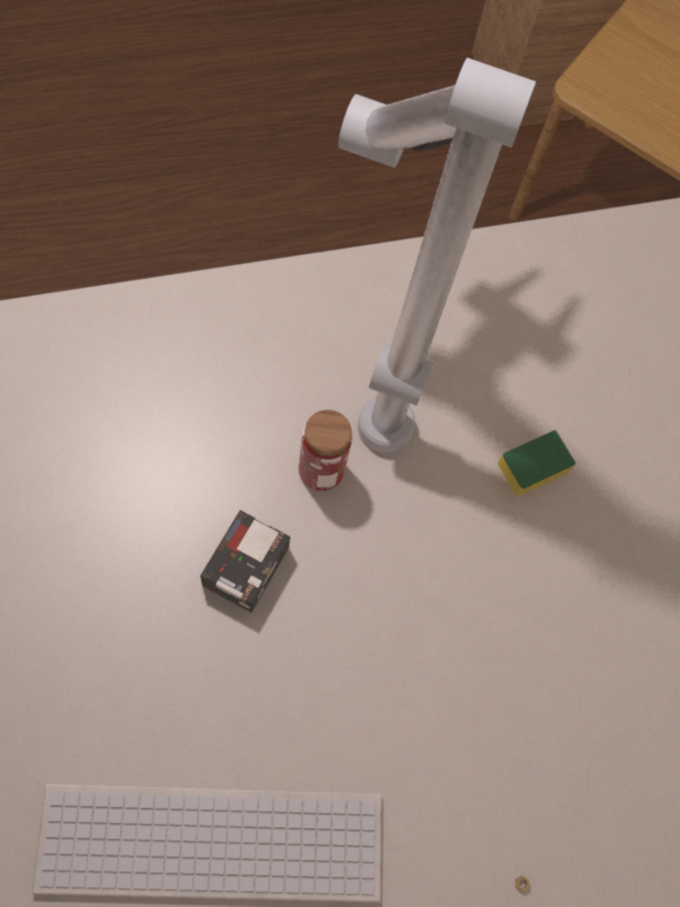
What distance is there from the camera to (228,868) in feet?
4.219

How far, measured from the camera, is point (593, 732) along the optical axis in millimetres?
1402

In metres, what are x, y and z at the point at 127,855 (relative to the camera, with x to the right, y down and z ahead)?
(-0.266, 0.505, 1.282)

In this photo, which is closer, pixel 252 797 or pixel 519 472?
pixel 252 797

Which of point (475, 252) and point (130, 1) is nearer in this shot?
point (475, 252)

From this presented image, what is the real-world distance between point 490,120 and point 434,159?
1763mm

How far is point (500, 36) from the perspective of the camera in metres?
2.586

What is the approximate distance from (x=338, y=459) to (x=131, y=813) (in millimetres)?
530

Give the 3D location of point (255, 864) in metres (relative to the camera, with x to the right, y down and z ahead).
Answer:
(-0.107, 0.521, 1.293)

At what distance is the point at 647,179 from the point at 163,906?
218.1 cm

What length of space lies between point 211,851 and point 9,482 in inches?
23.03

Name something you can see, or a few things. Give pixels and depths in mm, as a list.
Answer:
- keyboard [209,843]: 1298 mm
- sponge [536,462]: 1502 mm

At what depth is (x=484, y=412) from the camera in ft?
5.148

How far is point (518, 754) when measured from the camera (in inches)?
54.45

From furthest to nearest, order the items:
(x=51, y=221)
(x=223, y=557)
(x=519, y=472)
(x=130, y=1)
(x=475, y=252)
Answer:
(x=130, y=1), (x=51, y=221), (x=475, y=252), (x=519, y=472), (x=223, y=557)

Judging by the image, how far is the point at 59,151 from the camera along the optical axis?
8.479ft

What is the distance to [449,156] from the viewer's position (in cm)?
104.3

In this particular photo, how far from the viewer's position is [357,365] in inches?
62.26
